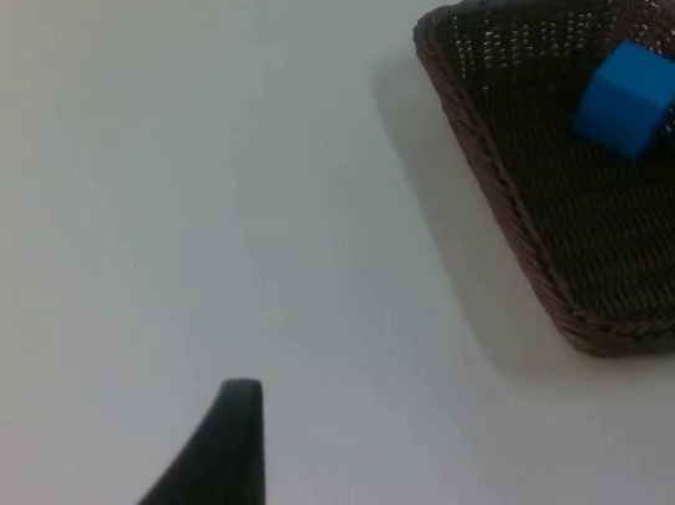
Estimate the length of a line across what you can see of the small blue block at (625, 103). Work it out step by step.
Physical size: about 6.6 cm
Edges: (605, 144), (651, 53)
Apparent size = sqrt((651 - 605)^2 + (144 - 53)^2) = 102 px
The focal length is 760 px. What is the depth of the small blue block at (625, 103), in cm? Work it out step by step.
Depth = focal length * physical size / apparent size = 760 * 6.6 / 102 = 49.2 cm
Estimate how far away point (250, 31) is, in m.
0.65
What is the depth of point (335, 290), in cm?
47.4
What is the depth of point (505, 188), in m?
0.45
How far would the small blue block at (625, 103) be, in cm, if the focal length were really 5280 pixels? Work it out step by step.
Depth = focal length * physical size / apparent size = 5280 * 6.6 / 102 = 341.6 cm
